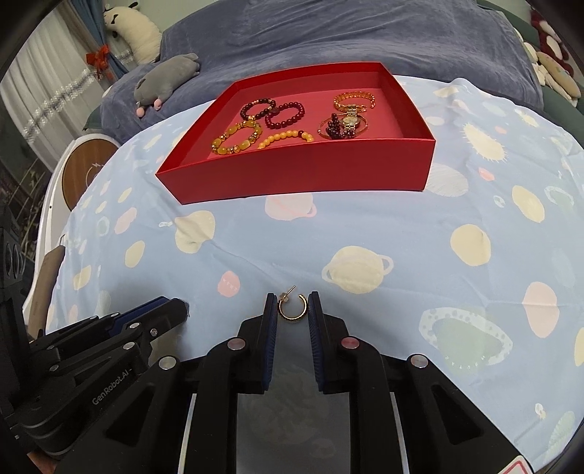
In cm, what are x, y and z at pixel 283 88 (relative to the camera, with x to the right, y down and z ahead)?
(-1.6, -25.5, 30.3)

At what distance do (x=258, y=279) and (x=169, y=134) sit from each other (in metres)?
0.41

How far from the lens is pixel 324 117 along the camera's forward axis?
25.0 cm

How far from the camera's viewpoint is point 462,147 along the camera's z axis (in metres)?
0.17

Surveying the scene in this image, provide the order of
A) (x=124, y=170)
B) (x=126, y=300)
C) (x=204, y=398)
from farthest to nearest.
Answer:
1. (x=124, y=170)
2. (x=126, y=300)
3. (x=204, y=398)

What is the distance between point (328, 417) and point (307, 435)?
16mm

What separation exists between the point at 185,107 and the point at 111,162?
1.691 ft

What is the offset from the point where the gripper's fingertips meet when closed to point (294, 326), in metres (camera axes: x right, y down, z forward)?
(0.000, 0.013, 0.002)

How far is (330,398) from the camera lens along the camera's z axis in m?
0.10

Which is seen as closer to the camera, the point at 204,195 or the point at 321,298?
the point at 321,298

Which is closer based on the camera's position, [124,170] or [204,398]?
[204,398]

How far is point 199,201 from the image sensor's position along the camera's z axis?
0.702 feet

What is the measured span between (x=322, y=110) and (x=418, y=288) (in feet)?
0.83

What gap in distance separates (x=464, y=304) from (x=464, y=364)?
38 millimetres

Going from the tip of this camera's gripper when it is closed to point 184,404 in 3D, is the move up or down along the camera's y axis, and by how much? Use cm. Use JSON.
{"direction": "down", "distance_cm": 1.9}

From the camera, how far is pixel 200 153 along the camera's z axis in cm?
24.7

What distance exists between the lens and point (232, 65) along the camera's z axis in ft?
2.78

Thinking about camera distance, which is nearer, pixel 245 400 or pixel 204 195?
pixel 245 400

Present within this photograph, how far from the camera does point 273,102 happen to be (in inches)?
11.75

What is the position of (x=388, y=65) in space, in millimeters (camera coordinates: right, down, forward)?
(341, -644, 565)

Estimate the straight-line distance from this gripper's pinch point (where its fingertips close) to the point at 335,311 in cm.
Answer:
2.4

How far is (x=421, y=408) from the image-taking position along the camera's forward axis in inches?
1.82

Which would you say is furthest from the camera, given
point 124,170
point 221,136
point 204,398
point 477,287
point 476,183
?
point 124,170

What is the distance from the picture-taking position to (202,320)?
148mm

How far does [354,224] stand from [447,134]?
0.17 metres

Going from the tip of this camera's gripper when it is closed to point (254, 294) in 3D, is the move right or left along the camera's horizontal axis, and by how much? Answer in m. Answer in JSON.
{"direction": "left", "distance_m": 0.027}

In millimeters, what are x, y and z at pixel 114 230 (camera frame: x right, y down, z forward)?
(-251, -20, 245)
